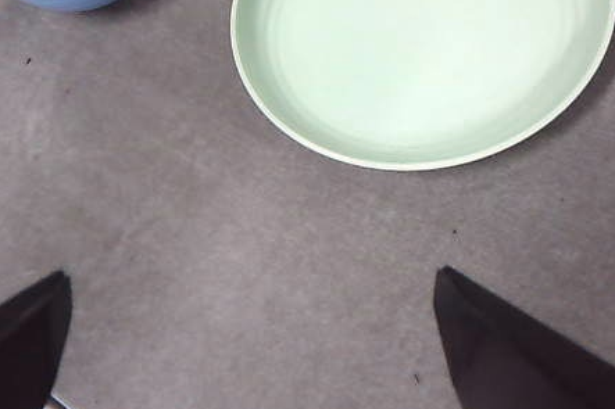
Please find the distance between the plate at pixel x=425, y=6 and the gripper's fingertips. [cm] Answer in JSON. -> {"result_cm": 27.3}
